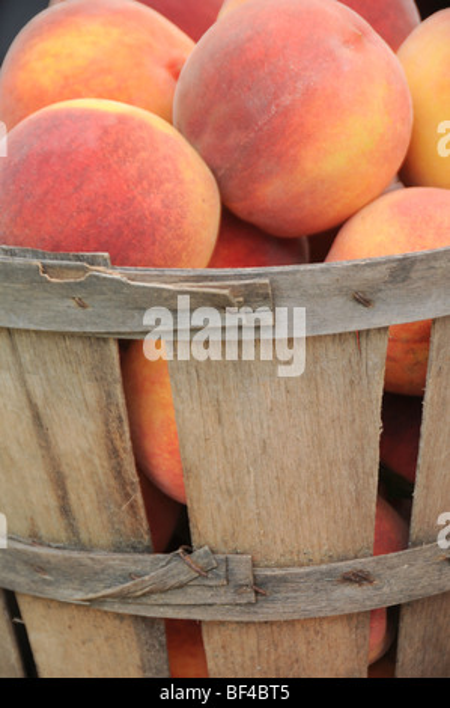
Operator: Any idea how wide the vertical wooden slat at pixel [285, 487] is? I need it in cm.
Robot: Approximately 6.1 cm
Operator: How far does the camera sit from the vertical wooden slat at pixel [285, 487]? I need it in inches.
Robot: Approximately 14.6 in
